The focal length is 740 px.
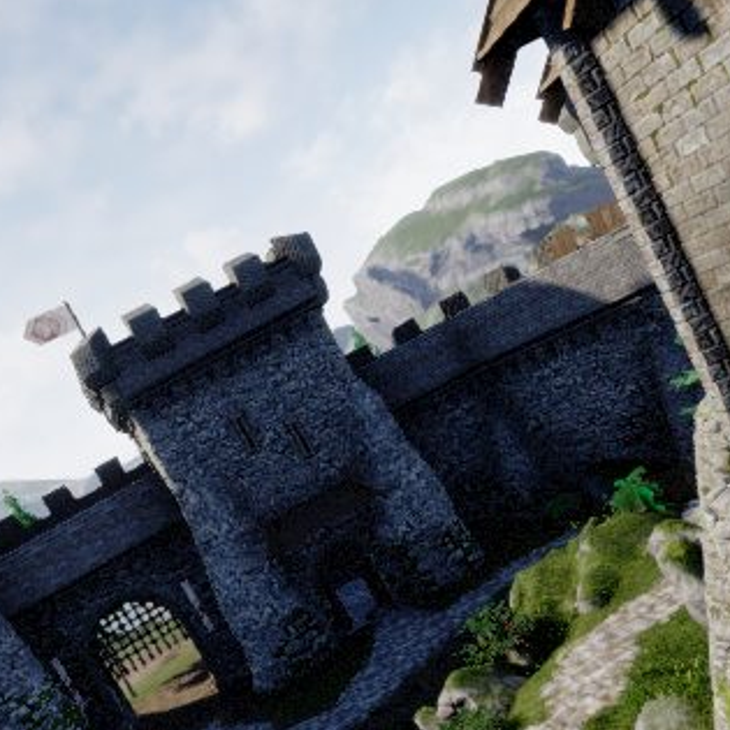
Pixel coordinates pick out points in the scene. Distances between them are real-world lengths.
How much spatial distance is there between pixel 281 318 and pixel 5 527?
17632 mm

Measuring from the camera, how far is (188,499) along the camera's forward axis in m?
31.4

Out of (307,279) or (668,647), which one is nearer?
(668,647)

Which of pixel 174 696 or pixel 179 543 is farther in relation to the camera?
pixel 174 696

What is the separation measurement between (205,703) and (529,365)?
75.0ft

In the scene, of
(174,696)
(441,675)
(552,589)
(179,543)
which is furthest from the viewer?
(174,696)

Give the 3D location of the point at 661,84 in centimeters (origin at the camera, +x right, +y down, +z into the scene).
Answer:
(279, -257, 824)

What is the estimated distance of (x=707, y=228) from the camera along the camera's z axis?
27.7ft

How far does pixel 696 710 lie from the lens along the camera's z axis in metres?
10.4

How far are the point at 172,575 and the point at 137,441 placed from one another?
7490 millimetres

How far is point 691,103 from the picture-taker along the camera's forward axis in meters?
8.04

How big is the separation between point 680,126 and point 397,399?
2940 cm

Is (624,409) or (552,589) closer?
(552,589)

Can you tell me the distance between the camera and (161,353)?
3156cm

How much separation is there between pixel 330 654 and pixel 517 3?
2840 centimetres

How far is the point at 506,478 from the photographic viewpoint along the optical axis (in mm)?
37375

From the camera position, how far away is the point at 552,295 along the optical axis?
34.6 metres

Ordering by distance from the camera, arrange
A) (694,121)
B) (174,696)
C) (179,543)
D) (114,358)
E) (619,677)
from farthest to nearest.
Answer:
(174,696)
(179,543)
(114,358)
(619,677)
(694,121)

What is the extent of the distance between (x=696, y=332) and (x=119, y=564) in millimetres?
29905

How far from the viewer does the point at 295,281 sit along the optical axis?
3431 cm

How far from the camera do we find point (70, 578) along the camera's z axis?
105 feet

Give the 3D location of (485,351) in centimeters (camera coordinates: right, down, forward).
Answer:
(554, -31, 3713)

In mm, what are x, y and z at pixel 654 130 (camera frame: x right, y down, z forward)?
(2852, -2232, 8515)
